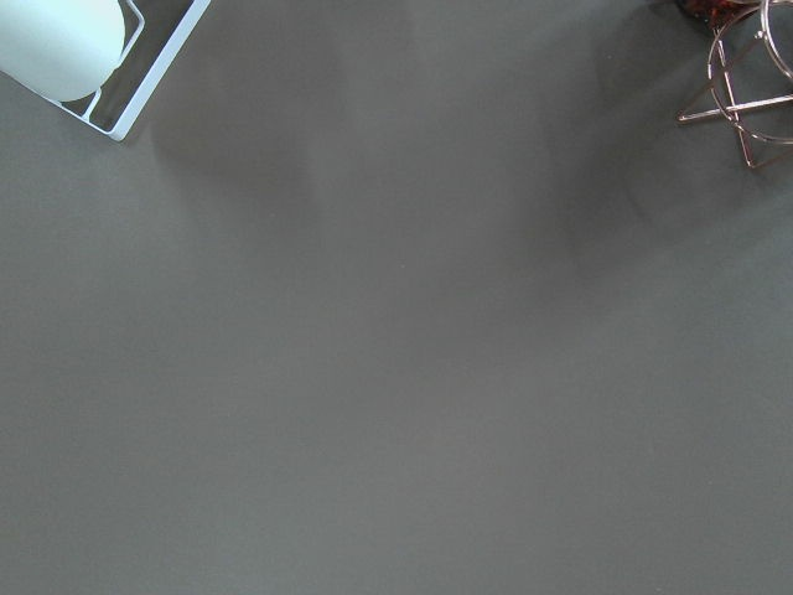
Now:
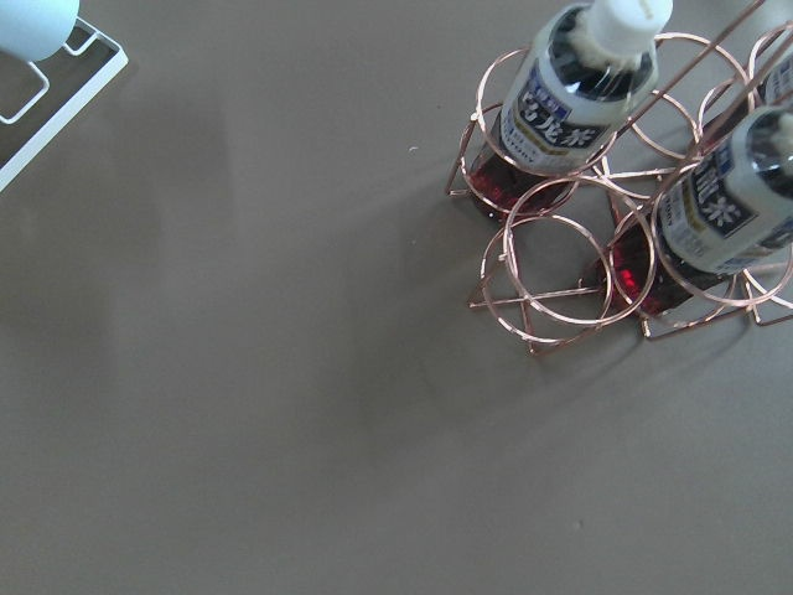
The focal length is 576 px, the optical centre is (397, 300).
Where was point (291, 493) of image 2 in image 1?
[503, 318]
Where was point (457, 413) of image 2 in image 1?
[668, 233]
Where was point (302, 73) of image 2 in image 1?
out of view
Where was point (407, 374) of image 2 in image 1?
[611, 197]
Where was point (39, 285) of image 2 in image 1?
[235, 133]
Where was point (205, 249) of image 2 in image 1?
[390, 83]
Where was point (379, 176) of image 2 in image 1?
out of view
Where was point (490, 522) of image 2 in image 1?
[707, 339]
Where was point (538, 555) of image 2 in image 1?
[760, 370]
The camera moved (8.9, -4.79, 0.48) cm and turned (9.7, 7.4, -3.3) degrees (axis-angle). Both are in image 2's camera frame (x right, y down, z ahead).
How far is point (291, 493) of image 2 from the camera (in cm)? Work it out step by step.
In image 1: (503, 318)
Lens distortion: small
Corrected for the turn = (503, 318) rotated by (-9.7, -7.4, 3.3) degrees = (425, 420)
Disparity in x = 425 - 291 = 134 px
Pixels from centre = 425 - 397 = 28 px
Depth = (focal length × move right - pixels from centre × move ahead) / disparity = (576 × 8.9 - 28 × 0.48) / 134 = (5126.4 - 13.44) / 134 = 5112.96 / 134 = 38.2 cm
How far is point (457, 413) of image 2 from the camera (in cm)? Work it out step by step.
In image 1: (668, 233)
Lens distortion: small
Corrected for the turn = (668, 233) rotated by (-9.7, -7.4, 3.3) degrees = (582, 345)
Disparity in x = 582 - 457 = 125 px
Pixels from centre = 582 - 397 = 185 px
Depth = (focal length × move right - pixels from centre × move ahead) / disparity = (576 × 8.9 - 185 × 0.48) / 125 = (5126.4 - 88.8) / 125 = 5037.6 / 125 = 40.3 cm
